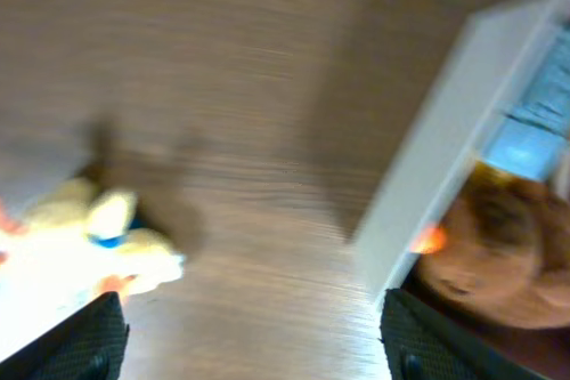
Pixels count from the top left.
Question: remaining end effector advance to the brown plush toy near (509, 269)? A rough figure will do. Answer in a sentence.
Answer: The approach depth from the fingertips to the brown plush toy near (509, 269) is about 4 inches.

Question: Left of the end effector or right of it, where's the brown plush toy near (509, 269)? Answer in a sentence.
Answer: Relative to the end effector, the brown plush toy near (509, 269) falls on the right.

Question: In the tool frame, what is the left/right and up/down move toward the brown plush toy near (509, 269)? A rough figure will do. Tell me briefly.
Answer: The gripper should go 6 inches right and 3 inches down.

